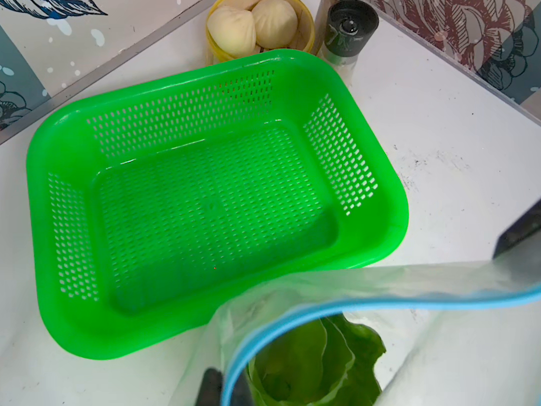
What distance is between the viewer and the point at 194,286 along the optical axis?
0.40m

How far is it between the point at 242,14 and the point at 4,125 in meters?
0.39

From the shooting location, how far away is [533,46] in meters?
0.59

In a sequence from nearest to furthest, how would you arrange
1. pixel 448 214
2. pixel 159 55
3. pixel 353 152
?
pixel 353 152 → pixel 448 214 → pixel 159 55

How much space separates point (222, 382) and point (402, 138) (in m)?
0.51

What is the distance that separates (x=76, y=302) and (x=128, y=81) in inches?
13.01

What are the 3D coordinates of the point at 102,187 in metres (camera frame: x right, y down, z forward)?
(-0.228, -0.019, 0.424)

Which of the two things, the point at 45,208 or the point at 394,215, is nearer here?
the point at 45,208

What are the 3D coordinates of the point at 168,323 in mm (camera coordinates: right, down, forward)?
(-93, 101, 295)

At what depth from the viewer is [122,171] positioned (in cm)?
43.7

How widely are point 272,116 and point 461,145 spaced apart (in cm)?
27.9

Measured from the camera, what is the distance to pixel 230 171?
463 mm

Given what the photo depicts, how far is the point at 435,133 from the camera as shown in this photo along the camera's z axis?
54.2 centimetres

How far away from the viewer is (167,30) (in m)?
0.57

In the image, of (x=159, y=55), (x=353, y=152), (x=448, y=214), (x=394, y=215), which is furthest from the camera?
(x=159, y=55)

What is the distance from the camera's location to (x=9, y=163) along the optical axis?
419 mm

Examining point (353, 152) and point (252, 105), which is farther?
point (252, 105)

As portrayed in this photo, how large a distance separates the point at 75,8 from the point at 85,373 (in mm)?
464

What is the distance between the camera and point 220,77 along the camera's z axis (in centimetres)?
40.8

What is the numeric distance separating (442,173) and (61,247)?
500 millimetres

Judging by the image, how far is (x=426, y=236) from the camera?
1.559 feet

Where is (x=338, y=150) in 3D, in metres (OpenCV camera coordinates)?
(0.081, -0.062, 0.438)

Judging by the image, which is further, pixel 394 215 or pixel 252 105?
pixel 252 105
